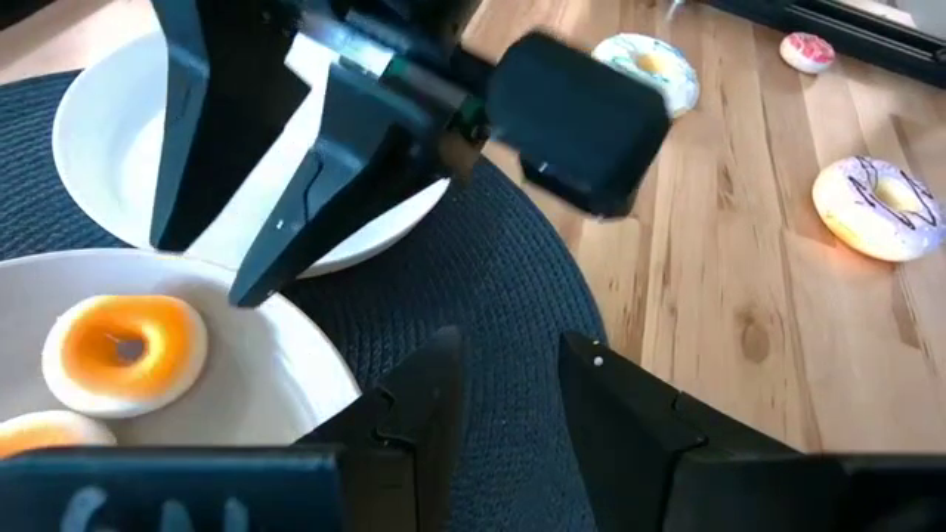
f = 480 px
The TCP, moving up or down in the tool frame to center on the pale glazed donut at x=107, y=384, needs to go 3.7 cm down.
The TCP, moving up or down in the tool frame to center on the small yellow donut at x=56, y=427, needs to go 4.5 cm down.
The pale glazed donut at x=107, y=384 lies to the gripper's left.
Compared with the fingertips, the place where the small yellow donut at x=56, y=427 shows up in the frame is lower.
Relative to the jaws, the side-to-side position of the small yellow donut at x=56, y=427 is 14.7 cm to the left.
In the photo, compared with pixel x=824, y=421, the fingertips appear higher.
